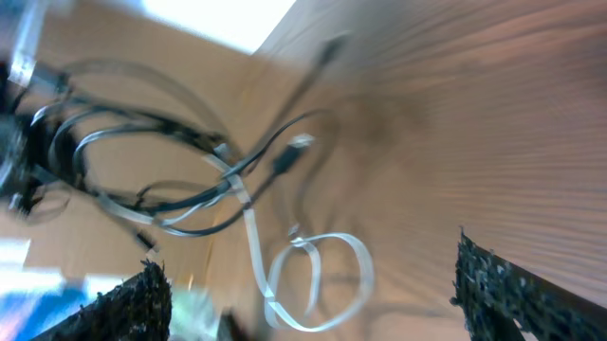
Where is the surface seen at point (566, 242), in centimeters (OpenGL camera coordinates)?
(13.5, -3.7, -15.5)

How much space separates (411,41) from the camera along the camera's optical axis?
0.974 ft

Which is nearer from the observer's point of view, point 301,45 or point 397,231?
point 397,231

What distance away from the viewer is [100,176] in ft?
2.884

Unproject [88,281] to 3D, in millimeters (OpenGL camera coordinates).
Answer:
(-601, -320, -863)

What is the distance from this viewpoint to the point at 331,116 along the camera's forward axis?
41.7 centimetres

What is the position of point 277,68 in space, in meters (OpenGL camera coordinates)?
(-0.054, 0.235, -0.718)

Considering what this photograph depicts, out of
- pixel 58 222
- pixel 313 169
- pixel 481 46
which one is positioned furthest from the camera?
pixel 58 222

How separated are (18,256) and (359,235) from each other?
0.955 metres

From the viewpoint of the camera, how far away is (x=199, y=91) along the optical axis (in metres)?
0.995

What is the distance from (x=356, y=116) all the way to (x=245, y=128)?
1.925 feet

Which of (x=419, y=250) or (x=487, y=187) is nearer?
(x=487, y=187)

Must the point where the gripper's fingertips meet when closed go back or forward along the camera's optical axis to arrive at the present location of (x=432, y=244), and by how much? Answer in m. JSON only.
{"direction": "forward", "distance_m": 0.135}

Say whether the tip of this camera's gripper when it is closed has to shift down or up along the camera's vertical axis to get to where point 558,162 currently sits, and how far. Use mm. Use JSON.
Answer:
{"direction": "up", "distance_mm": 38}

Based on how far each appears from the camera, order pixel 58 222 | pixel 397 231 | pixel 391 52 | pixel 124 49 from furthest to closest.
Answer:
1. pixel 124 49
2. pixel 58 222
3. pixel 391 52
4. pixel 397 231

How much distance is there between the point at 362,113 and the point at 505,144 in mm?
174

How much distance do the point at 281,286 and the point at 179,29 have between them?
2.884ft

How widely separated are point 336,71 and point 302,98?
0.111m

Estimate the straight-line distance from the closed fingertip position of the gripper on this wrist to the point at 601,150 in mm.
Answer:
164

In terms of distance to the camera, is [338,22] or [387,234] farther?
[338,22]

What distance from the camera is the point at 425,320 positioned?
0.723 feet

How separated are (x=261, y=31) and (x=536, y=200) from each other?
88.5cm

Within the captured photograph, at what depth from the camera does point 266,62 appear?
0.820m

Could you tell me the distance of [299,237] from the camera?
1.428ft

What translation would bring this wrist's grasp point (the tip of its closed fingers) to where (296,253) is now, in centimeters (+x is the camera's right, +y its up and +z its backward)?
(-0.6, -8.4, -33.7)

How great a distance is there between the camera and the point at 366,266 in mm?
290

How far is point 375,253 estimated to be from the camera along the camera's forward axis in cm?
28.5
